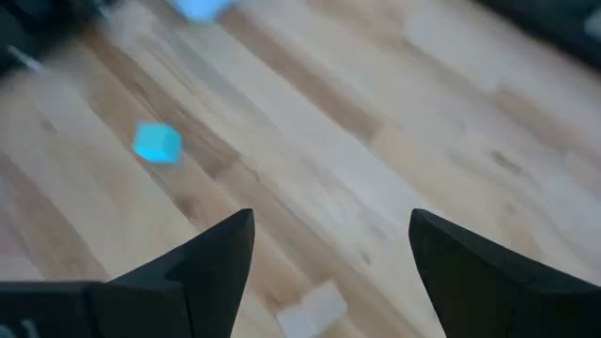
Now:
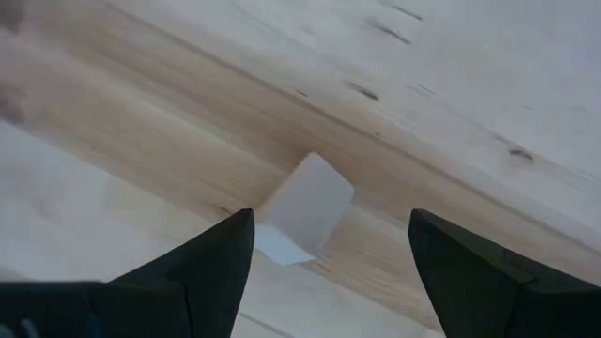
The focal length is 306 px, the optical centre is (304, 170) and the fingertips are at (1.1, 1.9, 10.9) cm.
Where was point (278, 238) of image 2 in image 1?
[301, 323]
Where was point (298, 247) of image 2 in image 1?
[313, 325]
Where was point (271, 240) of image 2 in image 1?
[297, 321]
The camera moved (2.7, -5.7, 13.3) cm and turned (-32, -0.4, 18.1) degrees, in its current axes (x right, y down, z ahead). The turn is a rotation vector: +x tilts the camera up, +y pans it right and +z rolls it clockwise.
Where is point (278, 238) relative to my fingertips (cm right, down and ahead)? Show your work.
Same point in image 1: (301, 323)
Lens distortion: small
Without the rotation = (301, 323) rotated by (32, 0.4, -18.1) degrees = (321, 137)
Disparity in y = 137 - 238 = -101 px
Pixels from centre = 137 - 170 = -33 px
Depth = (focal length · move down - pixels from centre · move ahead) / disparity = (306 · (-5.7) - (-33) · 13.3) / (-101) = (-1744.2 - (-438.9)) / (-101) = -1305.3 / (-101) = 12.9 cm
Right of the camera = (x - centre x) · depth / focal length = (278 - 304) · 12.9 / 306 = -1.1 cm
Down from the camera = (y - centre y) · depth / focal length = (238 - 170) · 12.9 / 306 = 2.9 cm
From the fingertips = (right, down, depth) - fingertips = (-1.1, 2.9, 12.9) - (1.1, 1.9, 10.9) = (-2.2, 1.0, 2.0) cm
Between the fingers? maybe
